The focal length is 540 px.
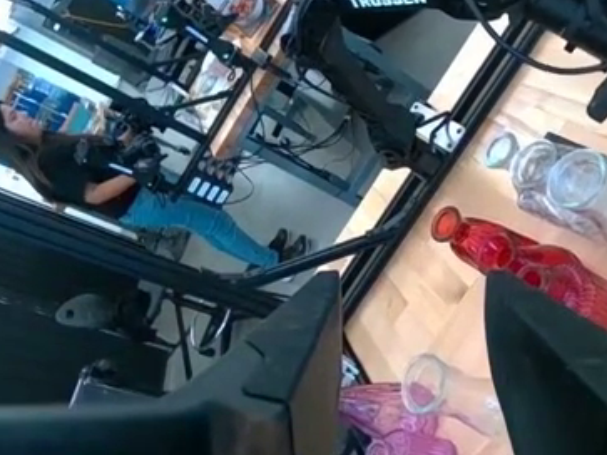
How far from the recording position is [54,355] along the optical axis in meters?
2.751

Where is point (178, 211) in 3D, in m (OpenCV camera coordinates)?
(-0.538, -0.072, 2.480)

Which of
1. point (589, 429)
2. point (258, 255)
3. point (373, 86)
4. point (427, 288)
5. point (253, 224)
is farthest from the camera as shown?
point (253, 224)

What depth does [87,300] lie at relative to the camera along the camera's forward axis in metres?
2.989

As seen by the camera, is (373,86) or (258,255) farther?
(258,255)

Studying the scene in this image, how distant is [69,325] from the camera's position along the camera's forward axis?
289.0 cm

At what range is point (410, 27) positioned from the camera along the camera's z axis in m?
2.838

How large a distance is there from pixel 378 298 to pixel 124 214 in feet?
5.728

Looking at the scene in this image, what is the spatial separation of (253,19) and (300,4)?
63.95 inches

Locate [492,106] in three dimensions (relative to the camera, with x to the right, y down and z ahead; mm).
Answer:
(325, -208, 903)

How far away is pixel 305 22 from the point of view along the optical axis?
0.649 meters

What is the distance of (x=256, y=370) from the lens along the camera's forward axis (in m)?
0.070

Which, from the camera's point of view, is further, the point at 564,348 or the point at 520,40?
the point at 520,40

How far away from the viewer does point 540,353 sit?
7.7cm

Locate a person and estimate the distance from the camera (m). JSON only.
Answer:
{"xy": [89, 163], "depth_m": 2.405}

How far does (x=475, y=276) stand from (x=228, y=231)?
1.975 m

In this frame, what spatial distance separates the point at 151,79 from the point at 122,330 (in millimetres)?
1358

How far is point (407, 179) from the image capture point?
3.308 feet
